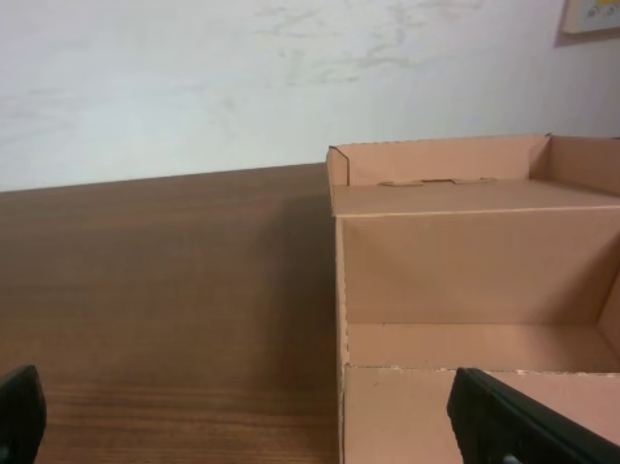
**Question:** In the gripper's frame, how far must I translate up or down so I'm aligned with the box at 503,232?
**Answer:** Down by 1.8in

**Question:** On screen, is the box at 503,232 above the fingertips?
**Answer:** Yes

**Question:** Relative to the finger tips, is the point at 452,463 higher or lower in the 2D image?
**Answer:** Lower

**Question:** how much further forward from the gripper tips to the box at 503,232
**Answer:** About 7.2in

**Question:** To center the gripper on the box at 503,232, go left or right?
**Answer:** Right

